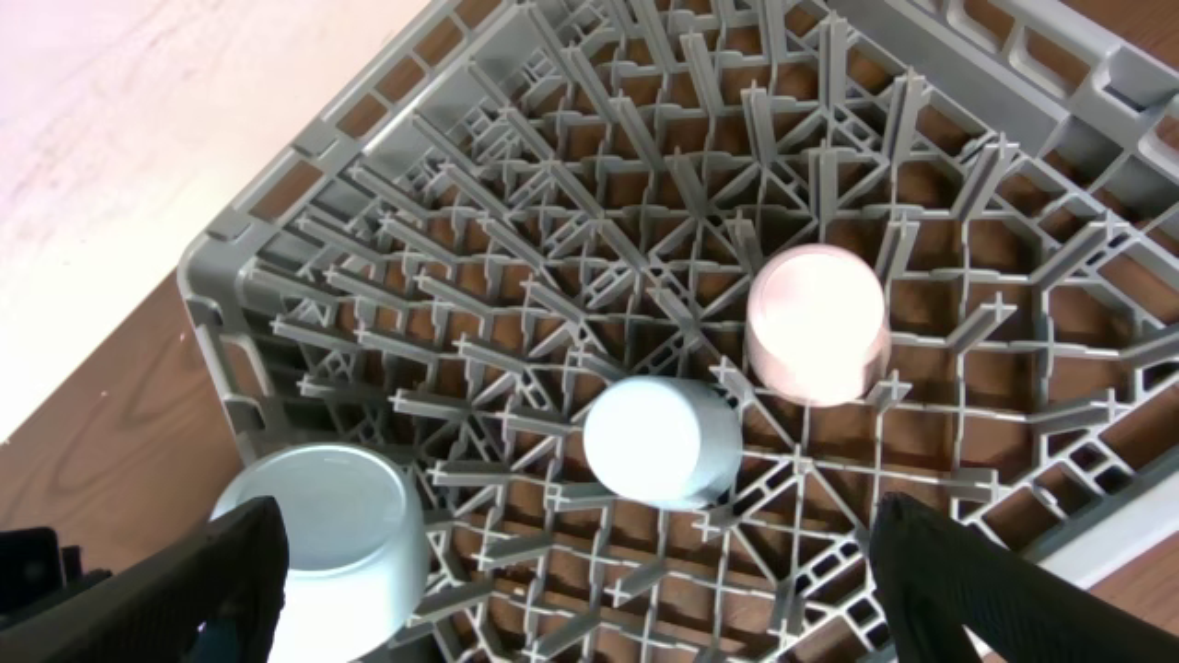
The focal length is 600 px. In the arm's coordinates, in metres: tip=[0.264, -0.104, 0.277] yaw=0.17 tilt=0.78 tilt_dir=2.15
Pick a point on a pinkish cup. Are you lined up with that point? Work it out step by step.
Pinkish cup: pixel (817, 321)
Spot straight below the gripper: (763, 509)
Offset right in the image ≈ 0.038 m
Offset up in the image ≈ 0.082 m
Image right, in the arm's axes = (cos(yaw), sin(yaw)) = (cos(0.17), sin(0.17)) = (0.986, 0.169)
Image up, in the arm's axes = (-sin(yaw), cos(yaw)) = (-0.169, 0.986)
Move = offset right × image right + offset up × image up = 0.038 × (0.986, 0.169) + 0.082 × (-0.169, 0.986) = (0.024, 0.087) m
Goal = tip + move = (0.264, -0.104) + (0.024, 0.087) = (0.288, -0.017) m
Length of the move = √(0.024² + 0.087²) = 0.090 m
Lined up (within 0.02 m)? 0.090 ≥ 0.02, so no
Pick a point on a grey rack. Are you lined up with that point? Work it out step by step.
Grey rack: pixel (549, 245)
Spot straight below the gripper: (763, 509)
Offset right in the image ≈ -0.133 m
Offset up in the image ≈ 0.179 m
Image right, in the arm's axes = (cos(yaw), sin(yaw)) = (cos(0.17), sin(0.17)) = (0.986, 0.169)
Image up, in the arm's axes = (-sin(yaw), cos(yaw)) = (-0.169, 0.986)
Move = offset right × image right + offset up × image up = -0.133 × (0.986, 0.169) + 0.179 × (-0.169, 0.986) = (-0.161, 0.154) m
Goal = tip + move = (0.264, -0.104) + (-0.161, 0.154) = (0.103, 0.050) m
Length of the move = √((-0.161)² + 0.154²) = 0.223 m
Lined up (within 0.02 m)? 0.223 ≥ 0.02, so no
